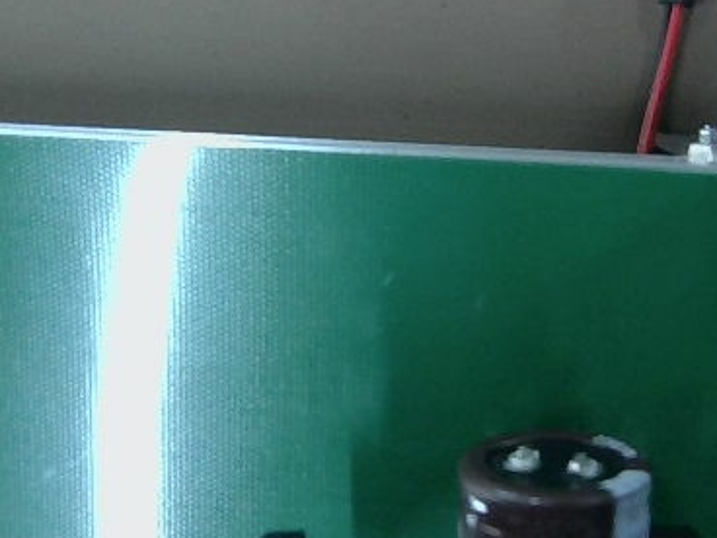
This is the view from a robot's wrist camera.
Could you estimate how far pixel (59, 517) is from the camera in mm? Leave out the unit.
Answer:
180
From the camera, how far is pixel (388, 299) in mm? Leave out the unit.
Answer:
160
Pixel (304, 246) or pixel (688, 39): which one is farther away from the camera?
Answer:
pixel (688, 39)
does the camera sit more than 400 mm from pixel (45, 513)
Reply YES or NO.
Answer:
NO
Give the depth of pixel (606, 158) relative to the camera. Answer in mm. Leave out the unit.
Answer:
148
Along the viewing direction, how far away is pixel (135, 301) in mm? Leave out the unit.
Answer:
169
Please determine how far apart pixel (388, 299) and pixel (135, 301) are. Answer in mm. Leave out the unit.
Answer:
47
